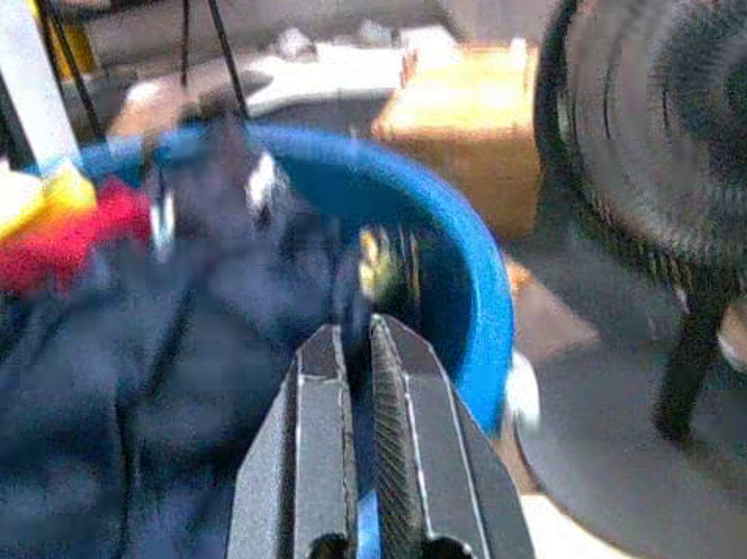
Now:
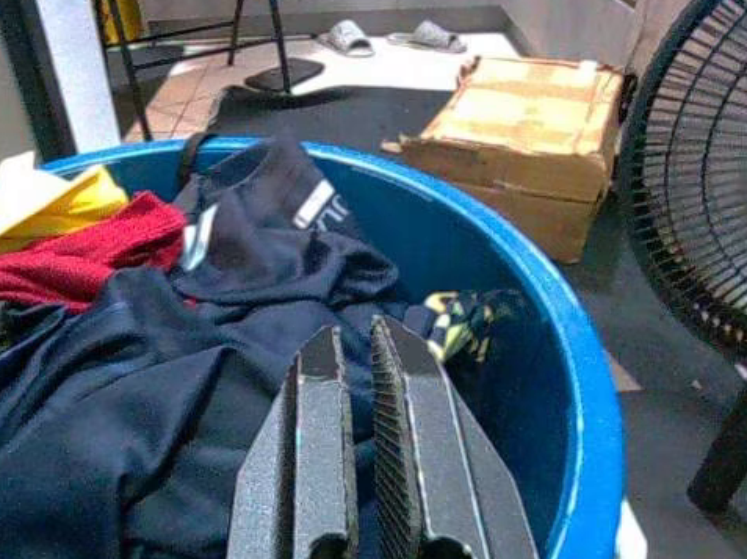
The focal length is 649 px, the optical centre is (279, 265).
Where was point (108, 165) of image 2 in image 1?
[75, 164]
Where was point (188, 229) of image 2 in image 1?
[154, 209]
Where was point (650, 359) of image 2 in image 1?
[607, 308]
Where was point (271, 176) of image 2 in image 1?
[220, 156]
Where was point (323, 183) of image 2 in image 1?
[266, 156]
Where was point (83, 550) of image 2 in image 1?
[93, 453]
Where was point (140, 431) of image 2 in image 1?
[129, 355]
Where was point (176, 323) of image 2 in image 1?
[149, 274]
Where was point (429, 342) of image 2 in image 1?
[366, 270]
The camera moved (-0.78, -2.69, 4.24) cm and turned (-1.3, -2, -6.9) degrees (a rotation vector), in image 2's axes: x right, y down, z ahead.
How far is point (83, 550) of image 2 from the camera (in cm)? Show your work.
In image 1: (93, 453)
Lens distortion: small
Without the rotation = (93, 453) rotated by (1.3, 2, 6.9) degrees = (98, 413)
Disparity in y = 413 - 550 = -137 px
Pixels from centre = 413 - 265 = 148 px
Depth = (focal length * move down - pixels from centre * move ahead) / disparity = (649 * (-2.69) - 148 * 4.24) / (-137) = (-1745.81 - 627.52) / (-137) = -2373.33 / (-137) = 17.3 cm
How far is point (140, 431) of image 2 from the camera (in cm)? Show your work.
In image 1: (129, 355)
Lens distortion: small
Without the rotation = (129, 355) rotated by (1.3, 2, 6.9) degrees = (144, 322)
Disparity in y = 322 - 431 = -109 px
Pixels from centre = 322 - 265 = 57 px
Depth = (focal length * move down - pixels from centre * move ahead) / disparity = (649 * (-2.69) - 57 * 4.24) / (-109) = (-1745.81 - 241.68) / (-109) = -1987.49 / (-109) = 18.2 cm
